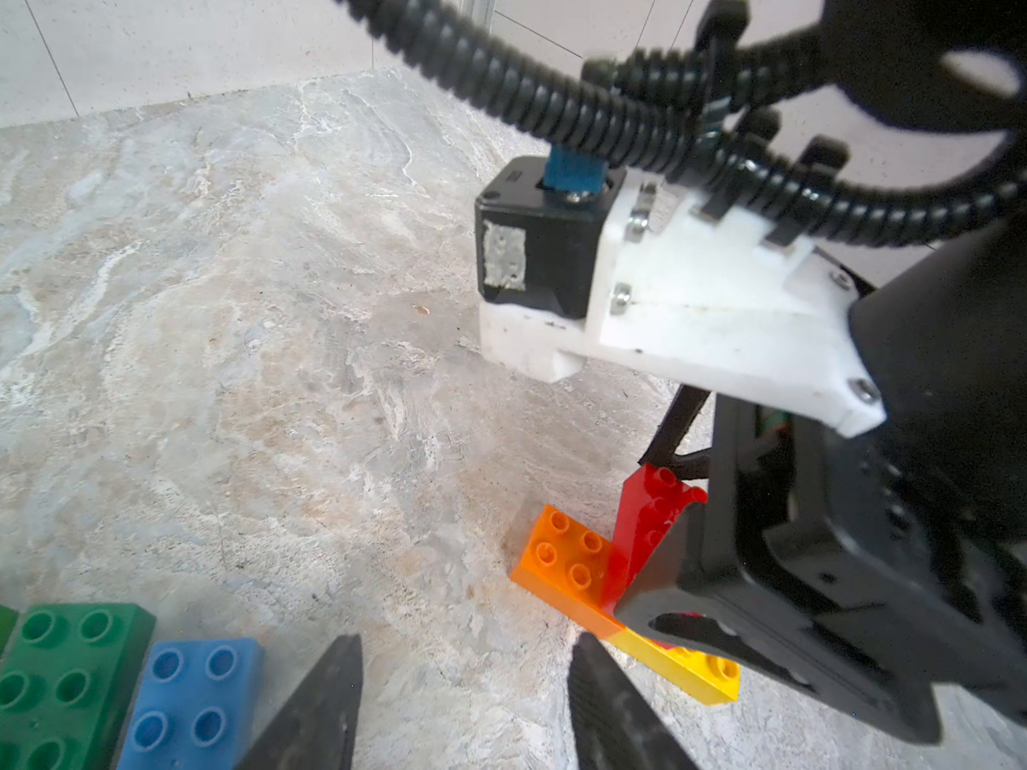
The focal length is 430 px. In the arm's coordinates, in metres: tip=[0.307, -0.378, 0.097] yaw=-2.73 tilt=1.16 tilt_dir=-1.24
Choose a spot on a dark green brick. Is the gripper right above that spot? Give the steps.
Dark green brick: at (60, 680)
Spot straight below the gripper: (425, 699)
Offset right in the image ≈ -0.114 m
Offset up in the image ≈ 0.002 m
Image right, in the arm's axes = (cos(yaw), sin(yaw)) = (cos(-2.73), sin(-2.73)) = (-0.916, -0.400)
Image up, in the arm's axes = (-sin(yaw), cos(yaw)) = (0.400, -0.916)
Move = offset right × image right + offset up × image up = -0.114 × (-0.916, -0.400) + 0.002 × (0.400, -0.916) = (0.105, 0.044) m
Target = tip + move = (0.307, -0.378) + (0.105, 0.044) = (0.412, -0.334) m
Length of the move = √(0.105² + 0.044²) = 0.114 m
Lined up (within 0.02 m)? 0.114 ≥ 0.02, so no
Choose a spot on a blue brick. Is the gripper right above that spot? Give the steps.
Blue brick: at (194, 699)
Spot straight below the gripper: (425, 699)
Offset right in the image ≈ -0.075 m
Offset up in the image ≈ -0.002 m
Image right, in the arm's axes = (cos(yaw), sin(yaw)) = (cos(-2.73), sin(-2.73)) = (-0.916, -0.400)
Image up, in the arm's axes = (-sin(yaw), cos(yaw)) = (0.400, -0.916)
Move = offset right × image right + offset up × image up = -0.075 × (-0.916, -0.400) + (-0.002) × (0.400, -0.916) = (0.068, 0.032) m
Target = tip + move = (0.307, -0.378) + (0.068, 0.032) = (0.375, -0.346) m
Length of the move = √(0.068² + 0.032²) = 0.075 m
Lined up (within 0.02 m)? 0.075 ≥ 0.02, so no
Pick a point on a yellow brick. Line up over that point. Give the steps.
Yellow brick: at (685, 665)
Spot straight below the gripper: (425, 699)
Offset right in the image ≈ 0.099 m
Offset up in the image ≈ 0.010 m
Image right, in the arm's axes = (cos(yaw), sin(yaw)) = (cos(-2.73), sin(-2.73)) = (-0.916, -0.400)
Image up, in the arm's axes = (-sin(yaw), cos(yaw)) = (0.400, -0.916)
Move = offset right × image right + offset up × image up = 0.099 × (-0.916, -0.400) + 0.010 × (0.400, -0.916) = (-0.087, -0.049) m
Target = tip + move = (0.307, -0.378) + (-0.087, -0.049) = (0.220, -0.427) m
Length of the move = √((-0.087)² + (-0.049)²) = 0.100 m
Lined up to begin with (within 0.02 m)? 0.100 ≥ 0.02, so no
